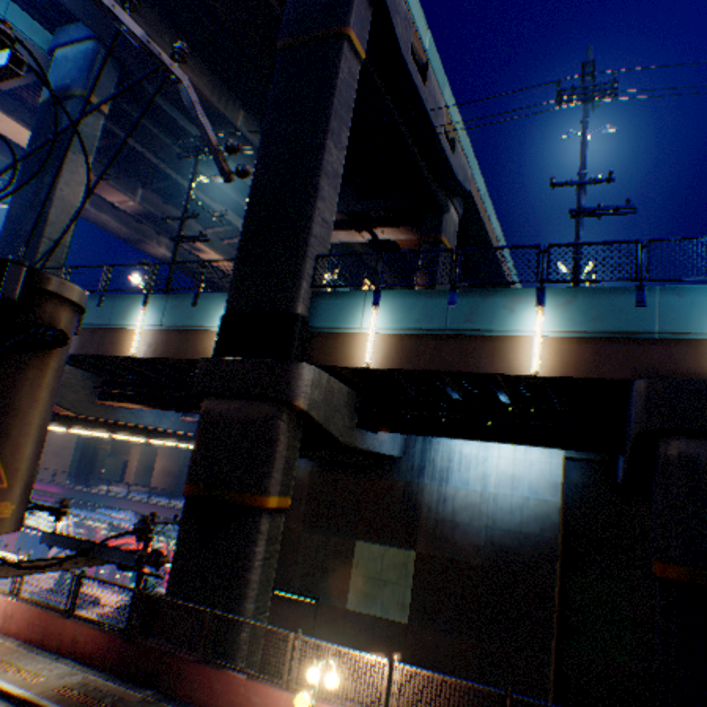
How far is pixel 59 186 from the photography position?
24507 mm

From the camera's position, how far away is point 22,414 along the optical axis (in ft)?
10.7

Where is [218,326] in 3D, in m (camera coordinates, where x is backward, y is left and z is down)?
(-18.78, 4.78, -0.95)

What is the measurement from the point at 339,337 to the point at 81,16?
66.1 feet

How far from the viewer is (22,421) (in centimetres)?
326

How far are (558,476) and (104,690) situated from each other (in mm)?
16856

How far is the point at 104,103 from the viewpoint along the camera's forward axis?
5.31m

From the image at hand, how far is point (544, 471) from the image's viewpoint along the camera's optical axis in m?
20.6

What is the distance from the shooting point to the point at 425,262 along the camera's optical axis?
1279 inches

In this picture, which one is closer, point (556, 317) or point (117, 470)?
point (556, 317)

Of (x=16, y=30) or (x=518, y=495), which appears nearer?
(x=518, y=495)

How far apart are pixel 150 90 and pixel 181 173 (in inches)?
296

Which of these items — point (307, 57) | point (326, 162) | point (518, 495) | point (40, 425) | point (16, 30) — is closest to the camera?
point (40, 425)

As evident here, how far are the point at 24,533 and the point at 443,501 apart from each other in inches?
1833

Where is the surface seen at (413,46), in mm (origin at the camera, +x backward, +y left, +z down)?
(-24090, -2950, -14522)

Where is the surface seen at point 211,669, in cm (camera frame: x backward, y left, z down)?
(-1271, 346, 788)

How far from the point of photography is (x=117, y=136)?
34.1m

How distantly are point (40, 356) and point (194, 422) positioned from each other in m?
29.0

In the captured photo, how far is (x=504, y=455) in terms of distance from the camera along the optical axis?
70.7ft

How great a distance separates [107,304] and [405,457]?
14321 mm

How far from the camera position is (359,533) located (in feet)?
77.3

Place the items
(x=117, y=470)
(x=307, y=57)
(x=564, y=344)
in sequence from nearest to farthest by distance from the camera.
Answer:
(x=564, y=344)
(x=307, y=57)
(x=117, y=470)

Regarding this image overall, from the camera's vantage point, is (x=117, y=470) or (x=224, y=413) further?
(x=117, y=470)
